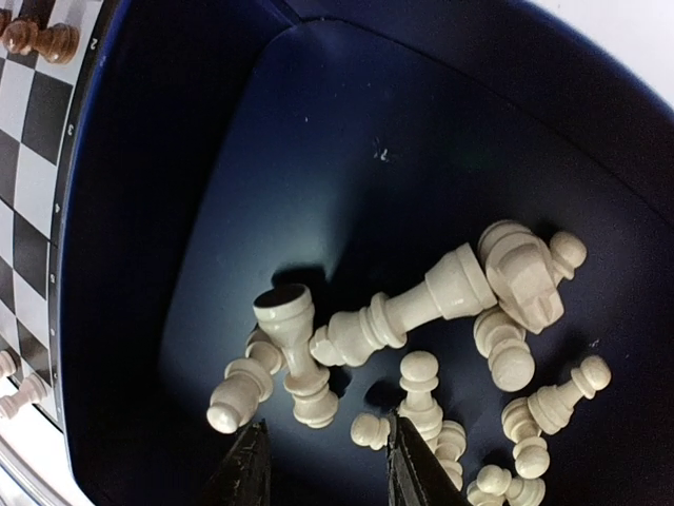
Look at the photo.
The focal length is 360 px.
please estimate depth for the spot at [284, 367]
11.1 centimeters

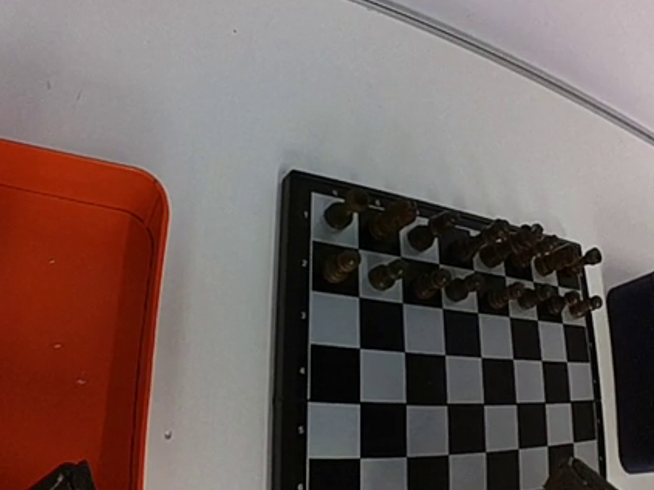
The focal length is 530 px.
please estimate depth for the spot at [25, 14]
29.7 centimeters

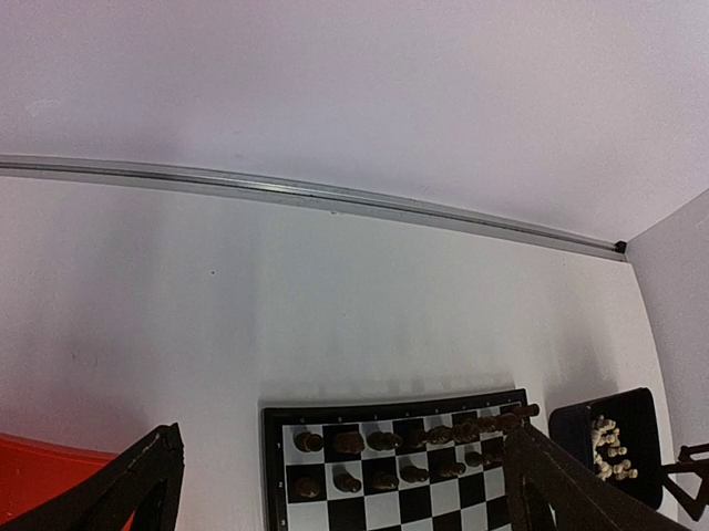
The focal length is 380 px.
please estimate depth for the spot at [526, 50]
26.9 centimeters

